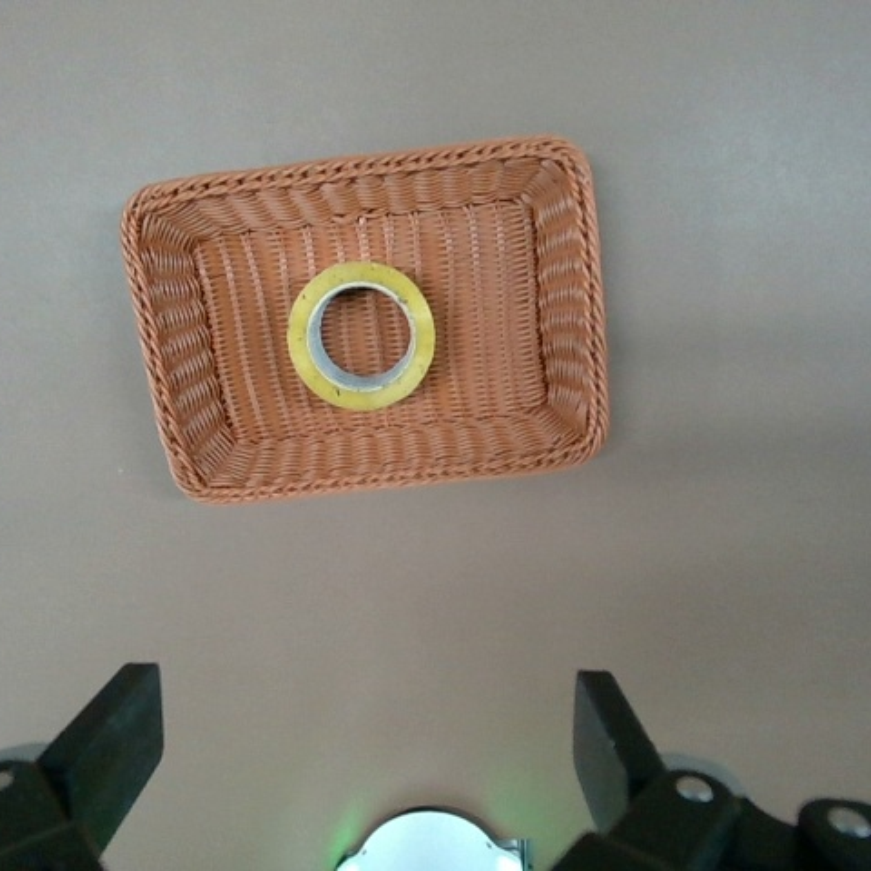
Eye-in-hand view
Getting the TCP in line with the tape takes 3.7 centimeters to the left and 6.9 centimeters up.
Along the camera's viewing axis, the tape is 55.9 centimeters out.
